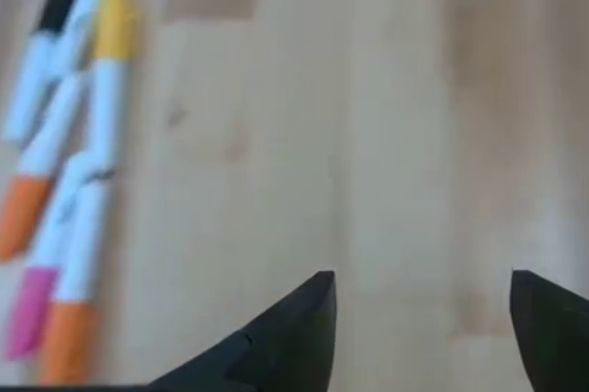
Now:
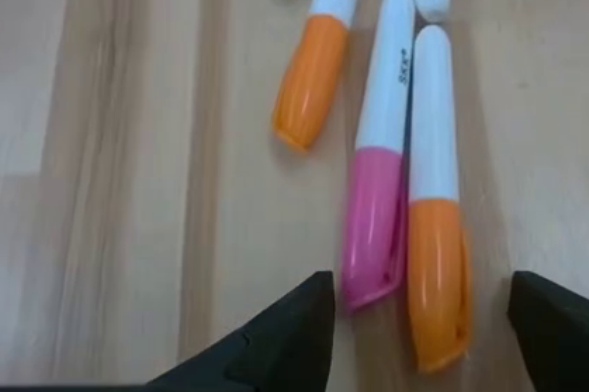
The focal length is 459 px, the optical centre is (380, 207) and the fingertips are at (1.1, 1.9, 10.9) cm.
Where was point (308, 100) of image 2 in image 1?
[6, 233]
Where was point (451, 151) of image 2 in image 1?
[80, 268]
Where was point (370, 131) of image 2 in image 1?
[37, 253]
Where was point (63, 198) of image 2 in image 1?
out of view
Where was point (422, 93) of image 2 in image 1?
[72, 230]
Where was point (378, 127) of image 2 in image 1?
[42, 252]
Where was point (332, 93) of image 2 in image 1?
[29, 223]
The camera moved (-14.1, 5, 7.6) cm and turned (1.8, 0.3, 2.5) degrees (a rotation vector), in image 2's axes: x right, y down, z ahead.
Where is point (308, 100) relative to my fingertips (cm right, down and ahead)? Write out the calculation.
In image 1: (6, 233)
Lens distortion: small
With the camera's turn undone = (6, 233) rotated by (-1.8, -0.3, -2.5) degrees = (3, 264)
Shift in x = 3 - 308 = -305 px
Pixels from centre = 3 - 380 = -377 px
Depth = (focal length * move right - pixels from centre * move ahead) / shift = (459 * (-14.1) - (-377) * 7.6) / (-305) = (-6471.9 - (-2865.2)) / (-305) = -3606.7 / (-305) = 11.8 cm
Right of the camera = (x - centre x) * depth / focal length = (308 - 380) * 11.8 / 459 = -1.9 cm
Down from the camera = (y - centre y) * depth / focal length = (100 - 207) * 11.8 / 459 = -2.8 cm
Offset = (right, down, depth) - fingertips = (-1.9, -2.8, 11.8) - (1.1, 1.9, 10.9) = (-3.0, -4.7, 0.9) cm
Is that point where the fingertips would close? no
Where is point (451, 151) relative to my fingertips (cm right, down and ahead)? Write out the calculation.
In image 1: (80, 268)
Lens distortion: small
With the camera's turn undone = (80, 268) rotated by (-1.8, -0.3, -2.5) degrees = (78, 296)
Shift in x = 78 - 451 = -373 px
Pixels from centre = 78 - 380 = -302 px
Depth = (focal length * move right - pixels from centre * move ahead) / shift = (459 * (-14.1) - (-302) * 7.6) / (-373) = (-6471.9 - (-2295.2)) / (-373) = -4176.7 / (-373) = 11.2 cm
Right of the camera = (x - centre x) * depth / focal length = (451 - 380) * 11.2 / 459 = 1.7 cm
Down from the camera = (y - centre y) * depth / focal length = (151 - 207) * 11.2 / 459 = -1.4 cm
Offset = (right, down, depth) - fingertips = (1.7, -1.4, 11.2) - (1.1, 1.9, 10.9) = (0.6, -3.3, 0.3) cm
Is that point where the fingertips would close? no
